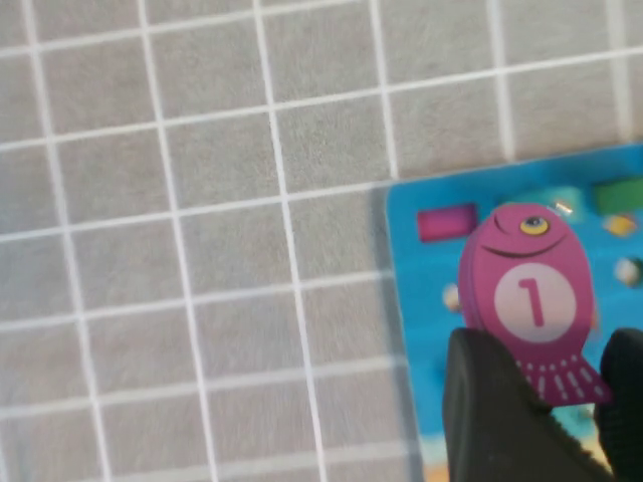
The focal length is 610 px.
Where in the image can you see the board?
[412, 261]

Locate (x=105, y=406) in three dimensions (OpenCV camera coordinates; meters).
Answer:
(-0.094, 0.069, 0.265)

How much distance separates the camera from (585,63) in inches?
9.61

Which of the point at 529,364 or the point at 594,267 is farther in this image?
the point at 594,267

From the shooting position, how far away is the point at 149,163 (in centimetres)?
25.8

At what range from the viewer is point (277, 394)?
0.855ft

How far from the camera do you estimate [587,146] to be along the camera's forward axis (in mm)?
246

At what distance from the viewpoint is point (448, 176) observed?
246 millimetres

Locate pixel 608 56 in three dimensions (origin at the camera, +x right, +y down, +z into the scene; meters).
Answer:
(0.113, -0.075, 0.243)

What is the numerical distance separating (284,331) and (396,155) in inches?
3.45

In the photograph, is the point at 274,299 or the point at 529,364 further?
the point at 274,299

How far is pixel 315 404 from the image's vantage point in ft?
0.853

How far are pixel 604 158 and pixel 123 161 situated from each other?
0.196m

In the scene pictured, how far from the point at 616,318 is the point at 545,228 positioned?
15.5cm

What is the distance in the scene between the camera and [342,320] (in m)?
0.257

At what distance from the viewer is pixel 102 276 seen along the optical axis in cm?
26.2

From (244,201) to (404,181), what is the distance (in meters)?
0.067
